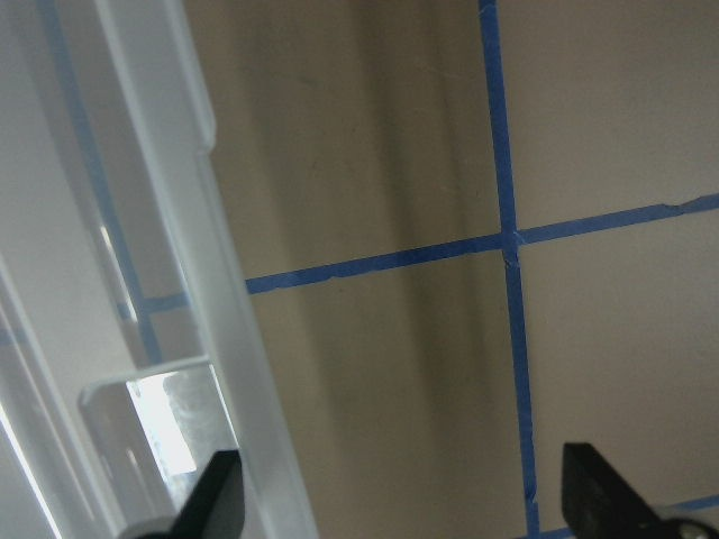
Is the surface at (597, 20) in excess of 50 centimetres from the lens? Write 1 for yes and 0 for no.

0

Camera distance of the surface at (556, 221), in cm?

33.2 centimetres

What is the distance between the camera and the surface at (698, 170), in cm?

33.0 centimetres

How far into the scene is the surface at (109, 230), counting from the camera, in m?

0.311 metres

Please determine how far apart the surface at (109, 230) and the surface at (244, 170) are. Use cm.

8.8 centimetres

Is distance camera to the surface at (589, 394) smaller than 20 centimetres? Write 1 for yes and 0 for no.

0

